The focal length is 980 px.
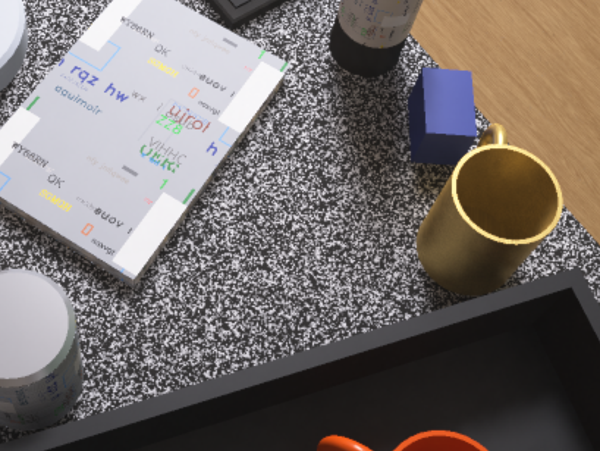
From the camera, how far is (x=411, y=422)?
0.687 meters

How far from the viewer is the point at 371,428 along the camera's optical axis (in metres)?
0.680

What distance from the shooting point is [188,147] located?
738 mm

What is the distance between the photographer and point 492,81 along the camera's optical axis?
1843 millimetres

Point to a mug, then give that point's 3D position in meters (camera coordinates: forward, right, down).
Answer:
(498, 206), at (0.752, 0.148, -0.014)

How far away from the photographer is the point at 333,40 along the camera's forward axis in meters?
0.802

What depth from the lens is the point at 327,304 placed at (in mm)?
718

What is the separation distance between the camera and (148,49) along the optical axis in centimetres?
77.1

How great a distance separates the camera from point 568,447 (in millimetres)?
697

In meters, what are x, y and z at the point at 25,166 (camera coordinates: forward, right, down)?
(0.710, -0.203, -0.044)
